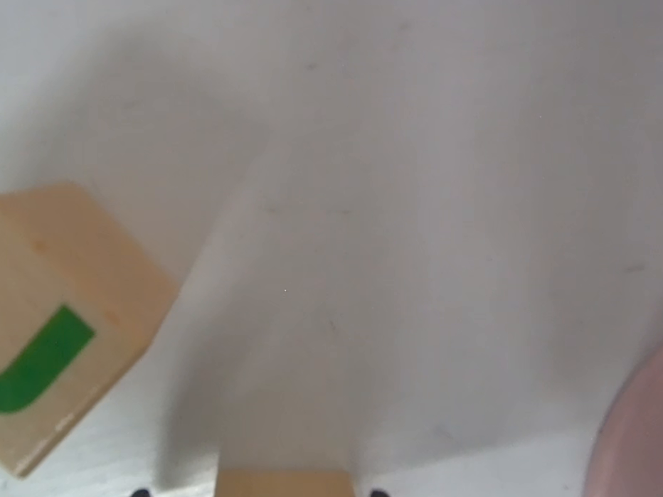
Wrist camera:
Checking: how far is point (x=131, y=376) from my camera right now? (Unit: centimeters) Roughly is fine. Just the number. 10
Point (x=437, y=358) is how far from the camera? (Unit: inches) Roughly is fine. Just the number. 4
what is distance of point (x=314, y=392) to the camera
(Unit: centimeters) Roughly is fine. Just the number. 10
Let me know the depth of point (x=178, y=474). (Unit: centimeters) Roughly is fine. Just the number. 10
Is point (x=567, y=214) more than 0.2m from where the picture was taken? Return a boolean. false
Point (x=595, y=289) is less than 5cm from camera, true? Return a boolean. false
